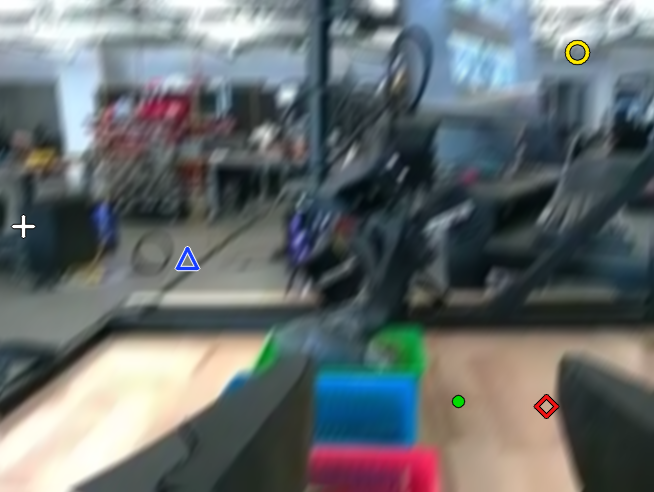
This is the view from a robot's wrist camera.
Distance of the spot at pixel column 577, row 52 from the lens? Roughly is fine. 11 ft
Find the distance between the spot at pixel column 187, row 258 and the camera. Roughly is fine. 11 ft
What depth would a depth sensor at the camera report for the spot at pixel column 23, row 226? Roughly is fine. 11 ft
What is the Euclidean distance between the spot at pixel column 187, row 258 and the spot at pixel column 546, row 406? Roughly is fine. 10 ft
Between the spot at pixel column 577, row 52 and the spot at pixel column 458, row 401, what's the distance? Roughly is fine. 12 ft
